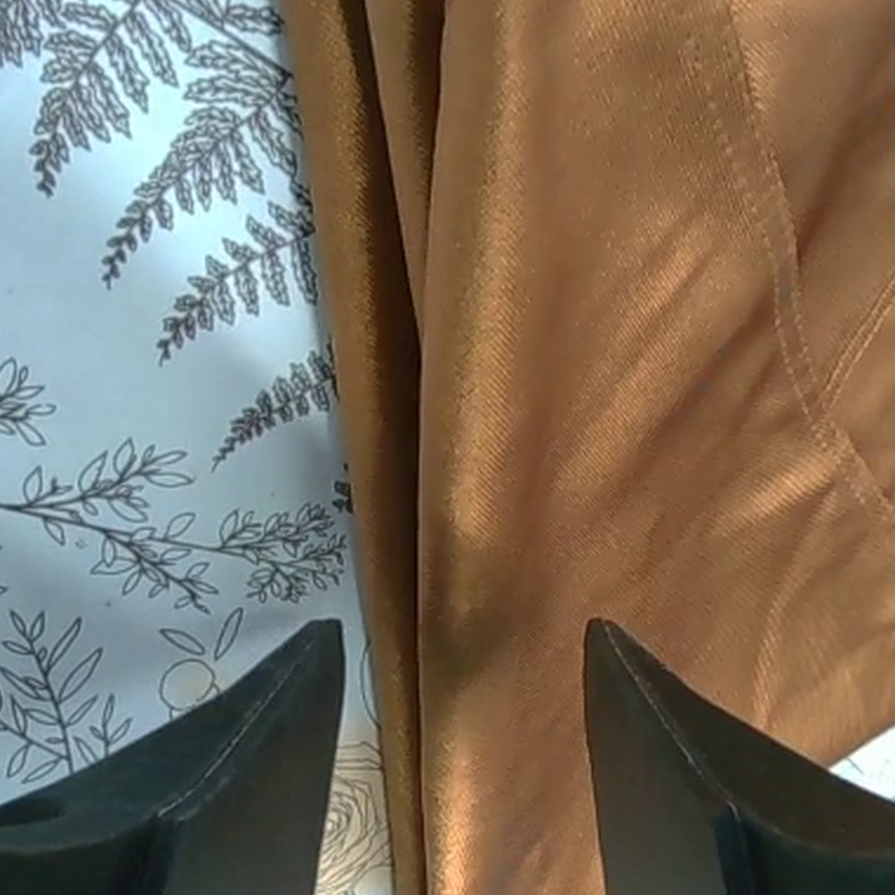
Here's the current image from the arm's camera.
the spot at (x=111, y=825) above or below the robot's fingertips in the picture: below
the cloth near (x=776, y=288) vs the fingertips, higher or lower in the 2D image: higher
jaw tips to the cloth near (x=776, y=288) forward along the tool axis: 0.049 meters
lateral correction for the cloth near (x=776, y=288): right
